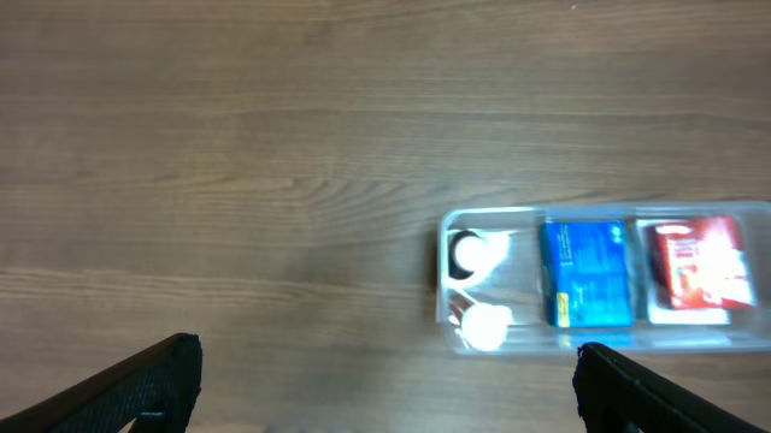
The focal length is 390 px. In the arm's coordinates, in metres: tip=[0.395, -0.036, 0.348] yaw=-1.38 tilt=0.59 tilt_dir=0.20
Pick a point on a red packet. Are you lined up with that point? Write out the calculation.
Red packet: pixel (705, 276)
Where the gripper would land: (387, 287)
Offset right in the image ≈ 0.306 m
Offset up in the image ≈ 0.017 m
Image right, in the arm's axes = (cos(yaw), sin(yaw)) = (cos(-1.38), sin(-1.38)) = (0.190, -0.982)
Image up, in the arm's axes = (-sin(yaw), cos(yaw)) = (0.982, 0.190)
Move = offset right · image right + offset up · image up = 0.306 · (0.190, -0.982) + 0.017 · (0.982, 0.190) = (0.075, -0.297) m
Target = tip + move = (0.395, -0.036) + (0.075, -0.297) = (0.470, -0.333) m
Distance to move = √(0.075² + (-0.297)²) = 0.306 m
Lined up (within 0.02 m)? 0.306 ≥ 0.02, so no
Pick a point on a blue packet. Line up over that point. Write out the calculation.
Blue packet: pixel (587, 296)
Where the gripper would land: (387, 287)
Offset right in the image ≈ 0.209 m
Offset up in the image ≈ -0.006 m
Image right, in the arm's axes = (cos(yaw), sin(yaw)) = (cos(-1.38), sin(-1.38)) = (0.190, -0.982)
Image up, in the arm's axes = (-sin(yaw), cos(yaw)) = (0.982, 0.190)
Move = offset right · image right + offset up · image up = 0.209 · (0.190, -0.982) + (-0.006) · (0.982, 0.190) = (0.034, -0.206) m
Target = tip + move = (0.395, -0.036) + (0.034, -0.206) = (0.429, -0.242) m
Distance to move = √(0.034² + (-0.206)²) = 0.209 m
Lined up already (within 0.02 m)? 0.209 ≥ 0.02, so no
